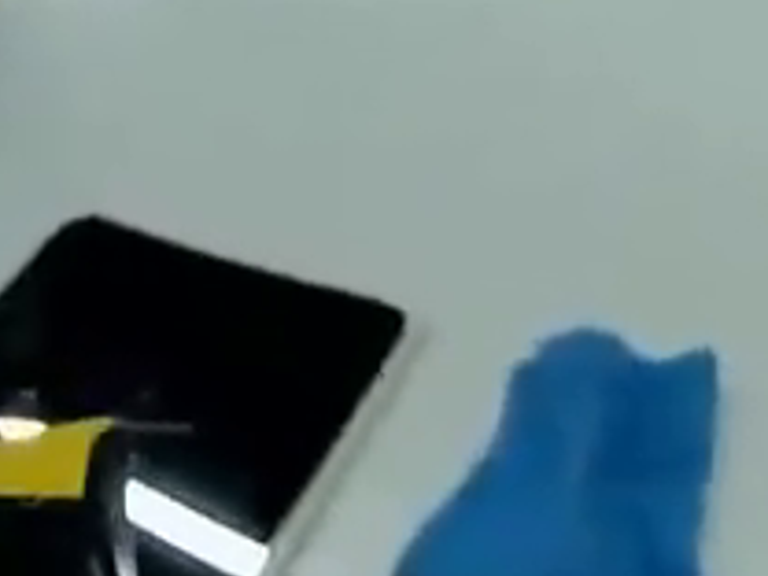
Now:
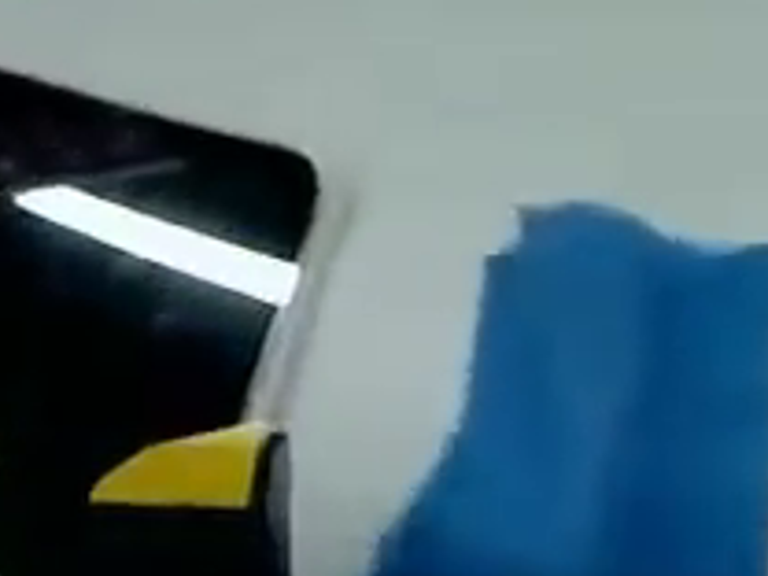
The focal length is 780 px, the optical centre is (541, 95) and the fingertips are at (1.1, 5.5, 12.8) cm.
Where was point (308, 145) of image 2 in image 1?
[397, 300]
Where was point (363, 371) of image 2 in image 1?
[418, 437]
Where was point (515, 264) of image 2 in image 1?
[532, 367]
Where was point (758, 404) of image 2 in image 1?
[693, 455]
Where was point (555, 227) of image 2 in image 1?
[564, 343]
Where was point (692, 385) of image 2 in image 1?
[647, 435]
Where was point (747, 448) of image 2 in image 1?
[683, 475]
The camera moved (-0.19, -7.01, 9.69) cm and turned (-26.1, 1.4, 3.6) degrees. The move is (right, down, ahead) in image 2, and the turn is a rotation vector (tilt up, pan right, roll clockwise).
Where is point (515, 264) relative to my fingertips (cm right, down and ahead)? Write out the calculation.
Match in image 1: (532, 367)
Lens distortion: small
With the camera's turn undone = (532, 367) rotated by (26.1, -1.4, -3.6) degrees = (519, 2)
Shift in y = 2 - 264 = -262 px
Pixels from centre = 2 - 95 = -93 px
Depth = (focal length * move down - pixels from centre * move ahead) / shift = (780 * (-7.01) - (-93) * 9.69) / (-262) = (-5467.8 - (-901.17)) / (-262) = -4566.63 / (-262) = 17.4 cm
Right of the camera = (x - centre x) * depth / focal length = (515 - 541) * 17.4 / 780 = -0.6 cm
Down from the camera = (y - centre y) * depth / focal length = (264 - 95) * 17.4 / 780 = 3.8 cm
From the fingertips = (right, down, depth) - fingertips = (-0.6, 3.8, 17.4) - (1.1, 5.5, 12.8) = (-1.7, -1.7, 4.6) cm
Is that point where the fingertips would close? no
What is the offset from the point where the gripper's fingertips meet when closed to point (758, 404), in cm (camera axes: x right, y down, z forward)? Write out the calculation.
Match in image 1: (693, 455)
Lens distortion: large, but it mostly cancels out here
With the camera's turn undone = (693, 455) rotated by (26.1, -1.4, -3.6) degrees = (670, 68)
Shift in y = 68 - 404 = -336 px
Pixels from centre = 68 - 95 = -27 px
Depth = (focal length * move down - pixels from centre * move ahead) / shift = (780 * (-7.01) - (-27) * 9.69) / (-336) = (-5467.8 - (-261.63)) / (-336) = -5206.17 / (-336) = 15.5 cm
Right of the camera ≈ 4.7 cm
Down from the camera ≈ 6.7 cm
From the fingertips = (right, down, depth) - fingertips = (4.7, 6.7, 15.5) - (1.1, 5.5, 12.8) = (3.6, 1.2, 2.7) cm
Is that point where the fingertips would close? no
